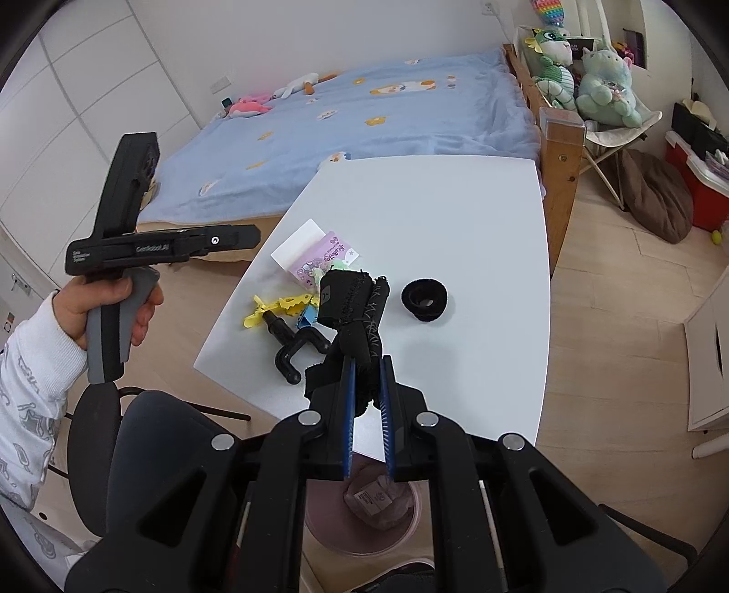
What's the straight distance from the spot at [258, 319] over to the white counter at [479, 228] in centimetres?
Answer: about 24.8 centimeters
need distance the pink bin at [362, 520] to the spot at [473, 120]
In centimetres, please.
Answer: about 96.4 centimeters
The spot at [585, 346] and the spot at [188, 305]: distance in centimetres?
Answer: about 157.1 centimeters
